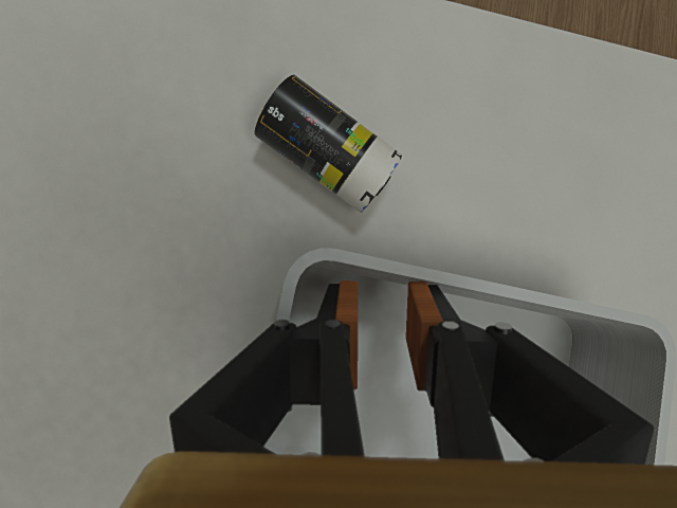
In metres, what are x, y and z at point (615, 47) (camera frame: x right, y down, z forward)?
(0.158, -0.118, 0.236)

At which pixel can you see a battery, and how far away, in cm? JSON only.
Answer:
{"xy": [326, 143], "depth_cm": 17.6}

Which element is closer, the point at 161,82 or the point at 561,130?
the point at 161,82

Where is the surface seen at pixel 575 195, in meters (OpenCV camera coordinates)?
(0.130, -0.032, 0.226)

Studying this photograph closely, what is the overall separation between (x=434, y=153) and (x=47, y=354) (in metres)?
0.208

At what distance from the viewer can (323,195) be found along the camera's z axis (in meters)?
0.207

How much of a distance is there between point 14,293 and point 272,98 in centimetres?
14.4

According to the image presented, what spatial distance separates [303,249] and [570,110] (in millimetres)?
168

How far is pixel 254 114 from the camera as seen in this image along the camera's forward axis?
205 millimetres

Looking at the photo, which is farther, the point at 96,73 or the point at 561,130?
the point at 561,130

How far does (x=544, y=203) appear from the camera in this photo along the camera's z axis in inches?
8.77

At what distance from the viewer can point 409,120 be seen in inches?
8.50

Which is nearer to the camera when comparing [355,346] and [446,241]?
[355,346]

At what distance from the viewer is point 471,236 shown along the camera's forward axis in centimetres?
21.6

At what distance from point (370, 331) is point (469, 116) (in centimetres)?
12.5

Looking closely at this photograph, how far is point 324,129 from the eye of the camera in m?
0.175

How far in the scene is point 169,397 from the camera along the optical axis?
19.0 cm

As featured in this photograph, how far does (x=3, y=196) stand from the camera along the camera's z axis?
187 millimetres
